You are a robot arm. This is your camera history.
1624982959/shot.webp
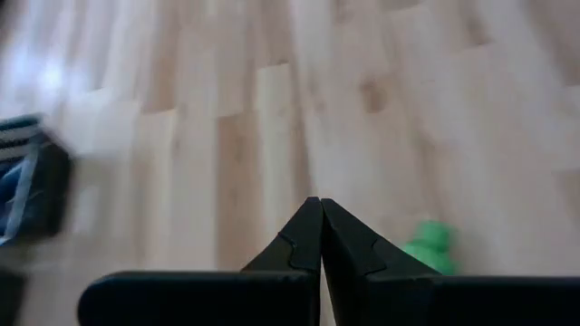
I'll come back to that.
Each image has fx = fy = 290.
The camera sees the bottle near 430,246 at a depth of 19.6 cm.
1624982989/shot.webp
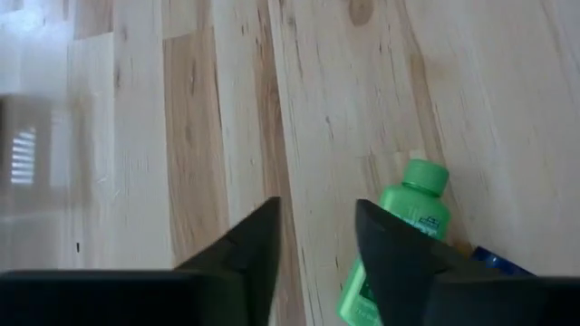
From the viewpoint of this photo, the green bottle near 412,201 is 15.8 cm away.
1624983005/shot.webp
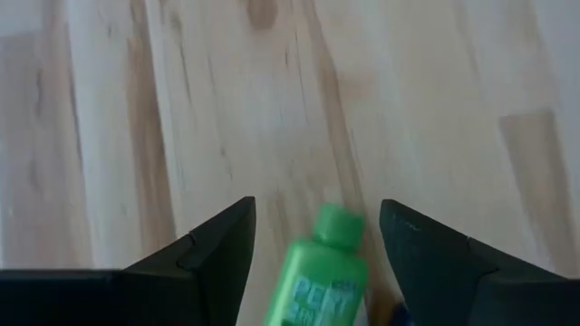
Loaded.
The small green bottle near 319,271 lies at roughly 12.8 cm from the camera.
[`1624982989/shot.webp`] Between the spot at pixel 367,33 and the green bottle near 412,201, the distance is 12.1 cm.
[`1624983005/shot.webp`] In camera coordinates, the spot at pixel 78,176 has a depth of 15.6 cm.
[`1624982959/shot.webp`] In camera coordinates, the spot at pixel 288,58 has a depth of 30.2 cm.
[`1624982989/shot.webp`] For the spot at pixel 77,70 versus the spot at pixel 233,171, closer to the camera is the spot at pixel 233,171.
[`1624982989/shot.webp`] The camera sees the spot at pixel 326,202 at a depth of 19.0 cm.
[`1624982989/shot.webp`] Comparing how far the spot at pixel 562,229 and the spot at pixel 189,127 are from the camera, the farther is the spot at pixel 189,127.
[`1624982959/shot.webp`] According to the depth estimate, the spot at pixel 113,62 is 34.2 cm from the camera.
